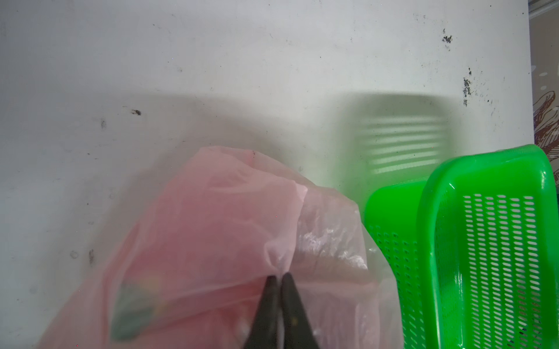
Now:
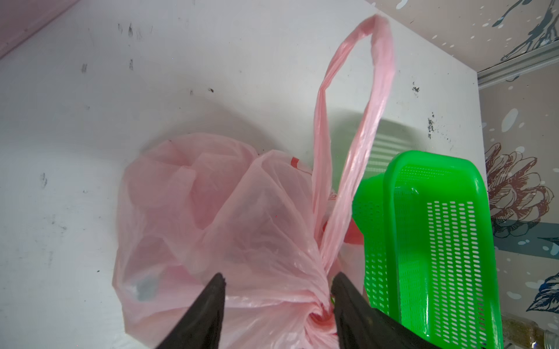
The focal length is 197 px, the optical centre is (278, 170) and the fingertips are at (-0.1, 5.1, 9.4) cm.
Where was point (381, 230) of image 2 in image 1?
[415, 282]
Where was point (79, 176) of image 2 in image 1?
out of view
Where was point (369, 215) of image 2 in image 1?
[403, 261]
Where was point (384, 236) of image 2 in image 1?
[420, 287]
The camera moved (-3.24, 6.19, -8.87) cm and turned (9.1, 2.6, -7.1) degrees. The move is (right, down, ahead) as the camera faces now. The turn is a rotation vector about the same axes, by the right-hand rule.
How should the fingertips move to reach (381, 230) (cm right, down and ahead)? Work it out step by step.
In image 1: (415, 282)
Lens distortion: small
Without the rotation = (415, 282) rotated by (-9.1, -2.6, 7.1) degrees = (399, 341)
Disparity in y = 341 - 230 = 111 px
Pixels from centre = 341 - 170 = 171 px
Depth = (focal length * move down - pixels from centre * move ahead) / disparity = (197 * 6.19 - 171 * (-8.87)) / 111 = (1219.43 - (-1516.77)) / 111 = 2736.2 / 111 = 24.7 cm
Right of the camera ≈ 12.9 cm
Down from the camera ≈ 7.1 cm
From the fingertips = (right, down, depth) - fingertips = (12.9, 7.1, 24.7) - (-0.1, 5.1, 9.4) = (13.0, 2.0, 15.3) cm
If I closed now, would that point be between the fingertips? no
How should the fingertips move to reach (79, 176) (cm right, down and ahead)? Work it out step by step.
In image 1: out of view, so can't triangulate
Depth ≈ 18.8 cm
Right of the camera = (x - centre x) * depth / focal length = (79 - 278) * 18.8 / 197 = -19.0 cm
Down from the camera = (y - centre y) * depth / focal length = (176 - 170) * 18.8 / 197 = 0.6 cm
From the fingertips = (right, down, depth) - fingertips = (-19.0, 0.6, 18.8) - (-0.1, 5.1, 9.4) = (-18.9, -4.5, 9.4) cm
If I closed now, would that point be between the fingertips? no
